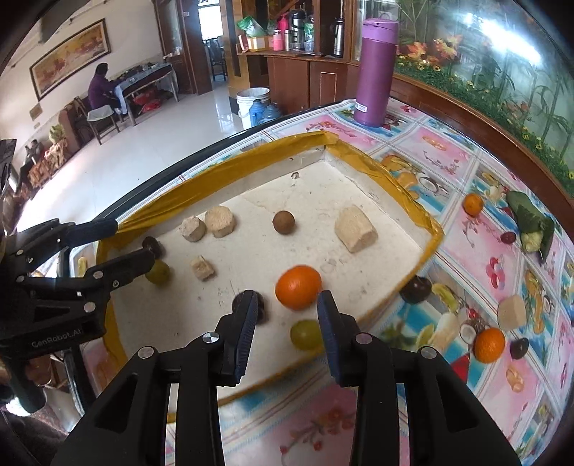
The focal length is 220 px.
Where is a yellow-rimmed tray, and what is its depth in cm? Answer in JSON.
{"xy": [314, 175], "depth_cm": 25.6}
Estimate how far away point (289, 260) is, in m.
0.198
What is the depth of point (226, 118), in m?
2.089
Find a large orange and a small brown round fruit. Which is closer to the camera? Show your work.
Large orange: at (300, 285), depth ≈ 15.4 cm
Small brown round fruit: at (283, 220), depth ≈ 20.3 cm
Comparison: 15.4 < 20.3
Closer to the camera: large orange
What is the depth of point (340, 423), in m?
0.116
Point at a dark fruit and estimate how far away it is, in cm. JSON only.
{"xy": [417, 290], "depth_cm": 15.7}
